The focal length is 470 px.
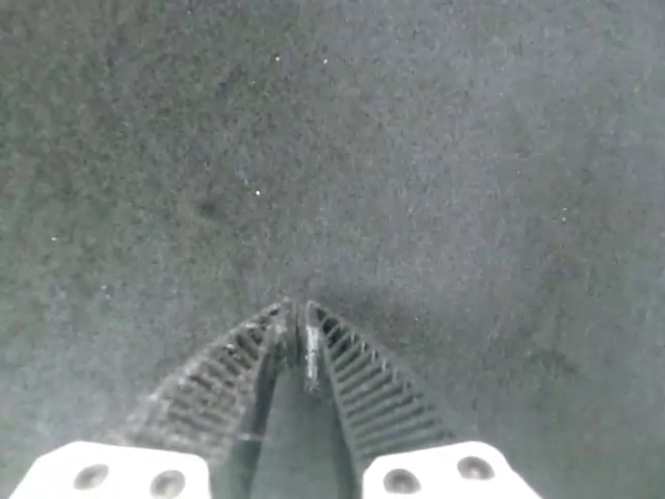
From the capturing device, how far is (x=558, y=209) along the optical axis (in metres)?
0.149

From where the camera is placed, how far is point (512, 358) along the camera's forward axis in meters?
0.145

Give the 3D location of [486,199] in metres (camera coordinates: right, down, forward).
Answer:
(0.050, -0.013, 0.146)

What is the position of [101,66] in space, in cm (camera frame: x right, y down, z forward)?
(-6.4, -5.0, 13.4)

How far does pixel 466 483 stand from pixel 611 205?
11.4 cm

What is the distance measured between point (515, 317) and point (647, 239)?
0.051 m

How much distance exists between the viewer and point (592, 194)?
150 mm

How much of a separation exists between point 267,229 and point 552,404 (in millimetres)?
102

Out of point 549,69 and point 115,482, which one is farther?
point 549,69

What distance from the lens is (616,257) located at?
151mm

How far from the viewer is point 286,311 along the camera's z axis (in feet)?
0.391

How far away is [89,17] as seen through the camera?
0.440ft

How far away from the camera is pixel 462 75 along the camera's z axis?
147 millimetres

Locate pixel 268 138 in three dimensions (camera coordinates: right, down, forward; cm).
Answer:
(-1.7, -3.0, 13.9)

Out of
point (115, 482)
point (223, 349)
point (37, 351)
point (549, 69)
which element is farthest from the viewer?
point (549, 69)

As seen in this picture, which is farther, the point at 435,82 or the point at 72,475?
the point at 435,82

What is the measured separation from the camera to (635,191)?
0.152 meters

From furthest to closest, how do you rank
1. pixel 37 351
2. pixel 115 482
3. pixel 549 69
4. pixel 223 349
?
pixel 549 69, pixel 37 351, pixel 223 349, pixel 115 482

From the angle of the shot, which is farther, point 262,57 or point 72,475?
point 262,57

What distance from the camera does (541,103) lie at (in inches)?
5.89

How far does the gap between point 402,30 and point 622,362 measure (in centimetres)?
12.4

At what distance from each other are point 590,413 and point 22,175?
7.11 inches

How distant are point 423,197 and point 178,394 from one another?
90 mm
